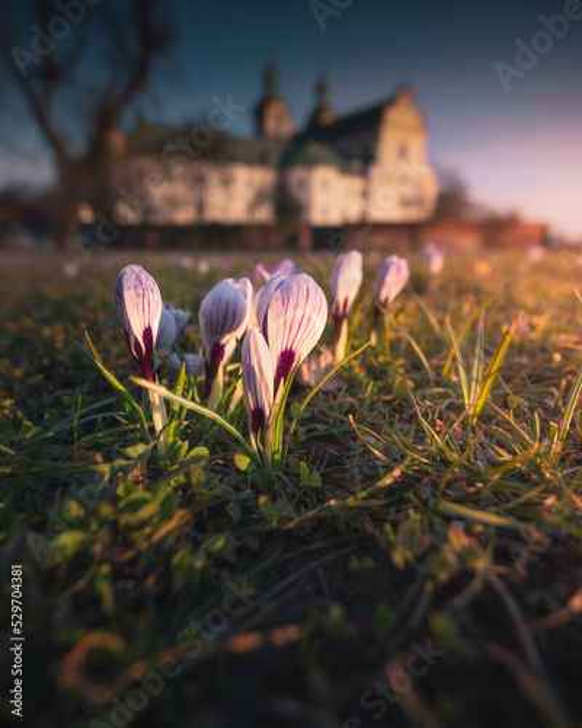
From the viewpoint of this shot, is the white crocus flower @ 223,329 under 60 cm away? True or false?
true

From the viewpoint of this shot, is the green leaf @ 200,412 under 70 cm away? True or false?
true

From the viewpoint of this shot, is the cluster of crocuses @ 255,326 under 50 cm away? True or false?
true

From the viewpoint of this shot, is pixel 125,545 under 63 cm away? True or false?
true

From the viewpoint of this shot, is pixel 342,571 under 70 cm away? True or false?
true

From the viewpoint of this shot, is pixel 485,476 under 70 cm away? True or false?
true

